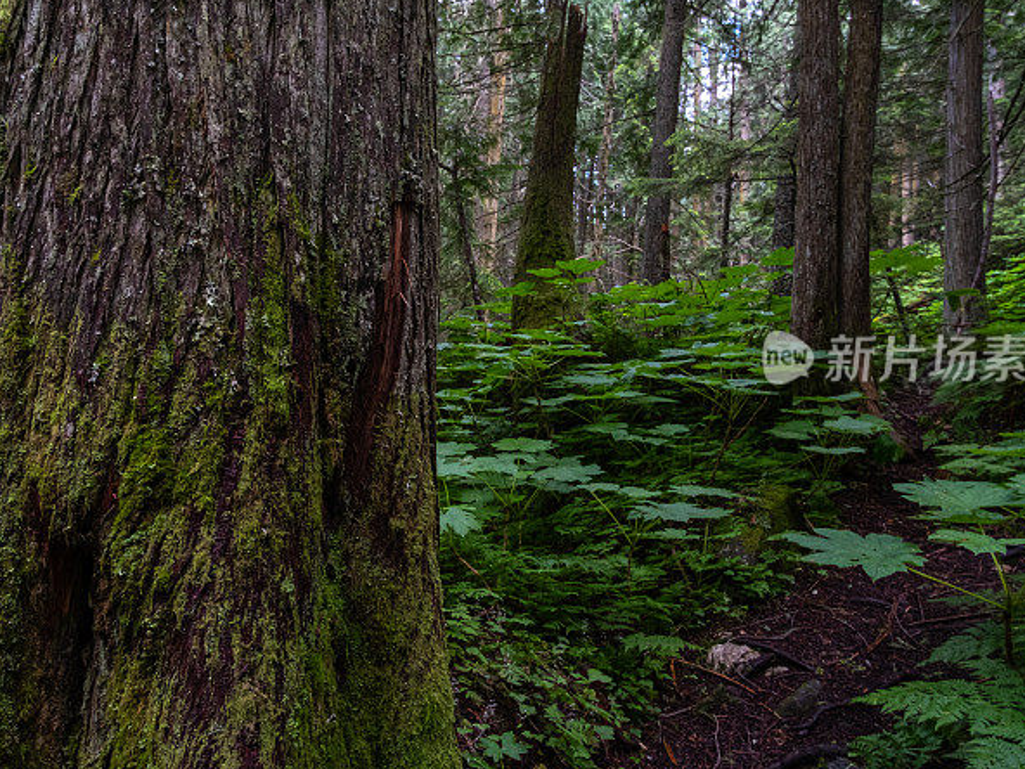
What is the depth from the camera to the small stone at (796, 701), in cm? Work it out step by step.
Edges: (780, 716), (821, 682)
True size parallel to the image plane ~ 21.5 cm
Apparent size = sqrt((821 - 780)**2 + (716 - 682)**2) = 53 px
Focal length ~ 620 px
Depth = focal length * true size / apparent size = 620 * 21.5 / 53 = 251.5 cm
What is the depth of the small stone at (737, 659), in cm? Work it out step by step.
Edges: (709, 649), (758, 662)
True size parallel to the image plane ~ 23.3 cm
Apparent size = sqrt((758 - 709)**2 + (662 - 649)**2) = 51 px
Depth = focal length * true size / apparent size = 620 * 23.3 / 51 = 283.3 cm
